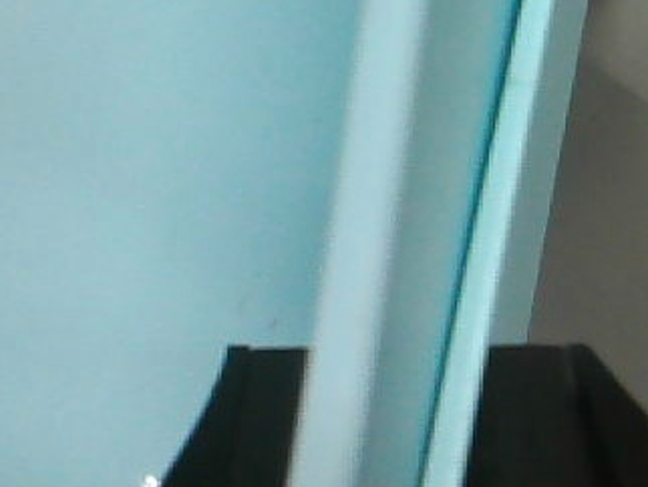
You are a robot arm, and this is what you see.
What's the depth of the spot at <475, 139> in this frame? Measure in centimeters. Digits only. 11.9
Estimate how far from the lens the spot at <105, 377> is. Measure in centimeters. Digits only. 22.2
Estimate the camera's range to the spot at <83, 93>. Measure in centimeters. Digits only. 21.5
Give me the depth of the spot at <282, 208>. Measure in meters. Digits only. 0.218
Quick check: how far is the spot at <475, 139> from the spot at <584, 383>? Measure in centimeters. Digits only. 3.3
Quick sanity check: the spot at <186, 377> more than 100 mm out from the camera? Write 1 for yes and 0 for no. 1
